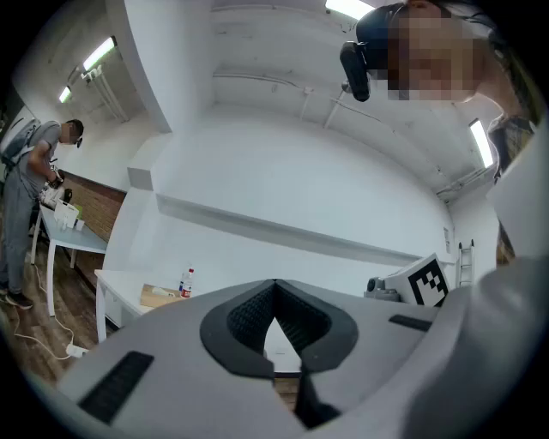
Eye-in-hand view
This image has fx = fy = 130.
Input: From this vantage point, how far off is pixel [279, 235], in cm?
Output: 118.1 cm, roughly.
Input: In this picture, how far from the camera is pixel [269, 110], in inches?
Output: Roughly 62.7 in from the viewpoint.
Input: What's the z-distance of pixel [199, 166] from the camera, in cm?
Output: It's 113.6 cm away.
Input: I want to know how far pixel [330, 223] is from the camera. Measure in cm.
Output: Roughly 113.0 cm.
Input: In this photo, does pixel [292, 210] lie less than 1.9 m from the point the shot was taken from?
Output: yes
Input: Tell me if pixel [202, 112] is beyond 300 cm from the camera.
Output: no
